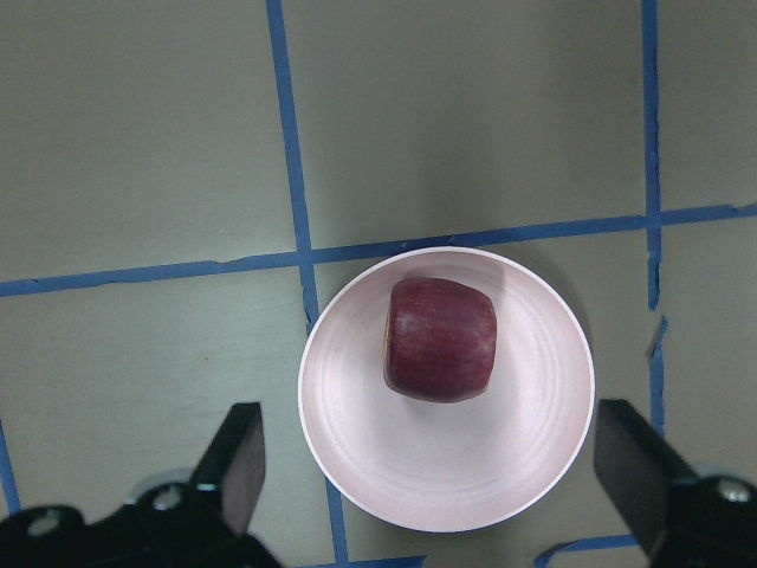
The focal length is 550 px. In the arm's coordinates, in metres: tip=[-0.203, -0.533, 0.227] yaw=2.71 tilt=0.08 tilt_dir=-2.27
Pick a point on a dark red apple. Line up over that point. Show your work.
Dark red apple: pixel (442, 320)
Where the gripper would land: (409, 313)
Error right in the image ≈ 0.018 m
Error up in the image ≈ -0.004 m
Image right, in the arm's axes = (cos(yaw), sin(yaw)) = (cos(2.71), sin(2.71)) = (-0.908, 0.418)
Image up, in the arm's axes = (-sin(yaw), cos(yaw)) = (-0.418, -0.908)
Move = error right × image right + error up × image up = 0.018 × (-0.908, 0.418) + (-0.004) × (-0.418, -0.908) = (-0.015, 0.011) m
New position = tip + move = (-0.203, -0.533) + (-0.015, 0.011) = (-0.218, -0.522) m
Length of the move = √((-0.015)² + 0.011²) = 0.019 m
Lined up before the move (within 0.02 m)? 0.019 < 0.02, so yes
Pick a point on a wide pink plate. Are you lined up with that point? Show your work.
Wide pink plate: pixel (429, 466)
Where the gripper would land: (409, 313)
Error right in the image ≈ 0.015 m
Error up in the image ≈ -0.125 m
Image right, in the arm's axes = (cos(yaw), sin(yaw)) = (cos(2.71), sin(2.71)) = (-0.908, 0.418)
Image up, in the arm's axes = (-sin(yaw), cos(yaw)) = (-0.418, -0.908)
Move = error right × image right + error up × image up = 0.015 × (-0.908, 0.418) + (-0.125) × (-0.418, -0.908) = (0.039, 0.120) m
New position = tip + move = (-0.203, -0.533) + (0.039, 0.120) = (-0.164, -0.413) m
Length of the move = √(0.039² + 0.120²) = 0.126 m
Lined up (within 0.02 m)? 0.126 ≥ 0.02, so no
